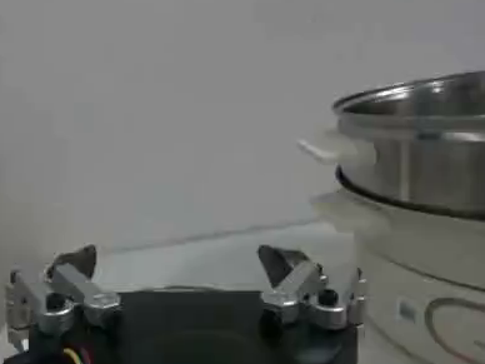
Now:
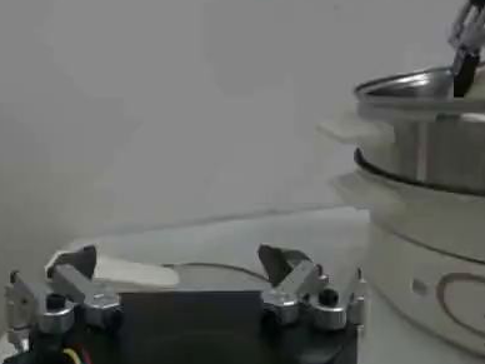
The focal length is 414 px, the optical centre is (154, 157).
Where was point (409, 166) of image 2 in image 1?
[392, 187]
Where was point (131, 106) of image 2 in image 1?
[109, 124]
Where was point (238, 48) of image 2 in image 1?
[216, 62]
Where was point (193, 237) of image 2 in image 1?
[175, 256]
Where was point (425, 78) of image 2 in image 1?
[405, 91]
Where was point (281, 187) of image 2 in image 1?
[264, 202]
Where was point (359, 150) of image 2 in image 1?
[340, 169]
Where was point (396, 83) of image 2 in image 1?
[375, 97]
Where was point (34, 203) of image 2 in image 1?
[10, 225]
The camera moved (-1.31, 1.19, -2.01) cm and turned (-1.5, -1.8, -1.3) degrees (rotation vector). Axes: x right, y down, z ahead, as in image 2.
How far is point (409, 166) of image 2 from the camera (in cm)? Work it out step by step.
Same point in image 1: (392, 187)
Lens distortion: small
Without the rotation = (392, 187) rotated by (1.5, 1.8, 1.3) degrees = (409, 182)
Parallax in y = 182 − 166 = 16 px
Pixels from centre = 182 − 157 = 25 px
Depth = (focal length × move down − pixels from centre × move ahead) ÷ parallax = (414 × 1.19 − 25 × (-2.01)) ÷ 16 = (492.66 − (-50.25)) ÷ 16 = 542.91 ÷ 16 = 33.9 cm
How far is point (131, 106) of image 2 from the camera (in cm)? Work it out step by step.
Same point in image 1: (109, 124)
Lens distortion: small
Without the rotation = (109, 124) rotated by (1.5, 1.8, 1.3) degrees = (123, 112)
Parallax in x = 123 − 131 = -8 px, too small to triangulate
Depth ≈ 72.1 cm
